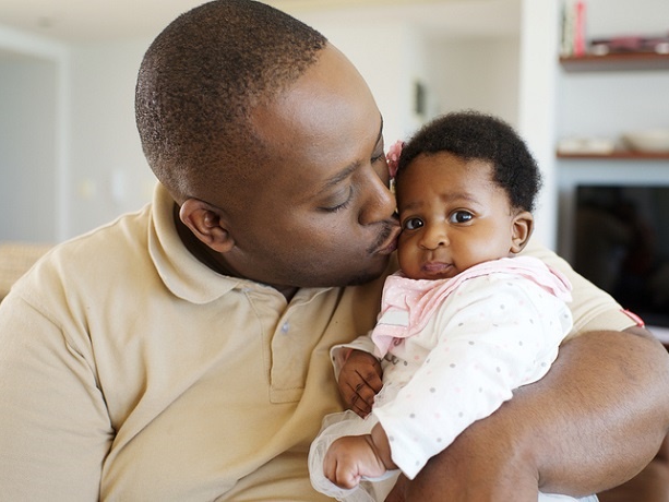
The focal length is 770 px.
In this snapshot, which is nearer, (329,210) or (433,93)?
(329,210)

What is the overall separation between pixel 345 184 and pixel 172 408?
0.38 meters

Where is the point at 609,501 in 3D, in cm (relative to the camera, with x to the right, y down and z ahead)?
(44, 40, 123)

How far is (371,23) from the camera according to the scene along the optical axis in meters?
5.28

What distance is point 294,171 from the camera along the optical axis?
96 centimetres

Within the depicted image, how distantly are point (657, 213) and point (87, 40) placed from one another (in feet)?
14.7

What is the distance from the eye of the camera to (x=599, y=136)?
4143 millimetres

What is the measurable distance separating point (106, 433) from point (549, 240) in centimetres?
322

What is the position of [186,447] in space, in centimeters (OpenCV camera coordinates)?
(-19, 26, 100)

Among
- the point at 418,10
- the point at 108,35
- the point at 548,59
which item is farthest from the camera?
the point at 108,35

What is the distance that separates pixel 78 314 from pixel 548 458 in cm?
61

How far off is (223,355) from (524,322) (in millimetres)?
411

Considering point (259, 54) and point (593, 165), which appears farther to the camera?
point (593, 165)

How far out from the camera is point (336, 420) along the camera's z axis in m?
1.03

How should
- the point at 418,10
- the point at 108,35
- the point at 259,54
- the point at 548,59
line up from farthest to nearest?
1. the point at 108,35
2. the point at 418,10
3. the point at 548,59
4. the point at 259,54

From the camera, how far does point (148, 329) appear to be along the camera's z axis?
1.04 metres

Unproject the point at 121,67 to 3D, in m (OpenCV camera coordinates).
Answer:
(-1.69, -1.46, 6.12)

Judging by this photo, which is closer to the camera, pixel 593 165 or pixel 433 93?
pixel 593 165

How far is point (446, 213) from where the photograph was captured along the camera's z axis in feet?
3.50

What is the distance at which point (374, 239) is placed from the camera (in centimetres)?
104

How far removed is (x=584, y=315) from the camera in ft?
3.62

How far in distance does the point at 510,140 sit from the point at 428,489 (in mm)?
542

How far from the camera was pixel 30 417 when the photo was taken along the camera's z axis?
37.5 inches
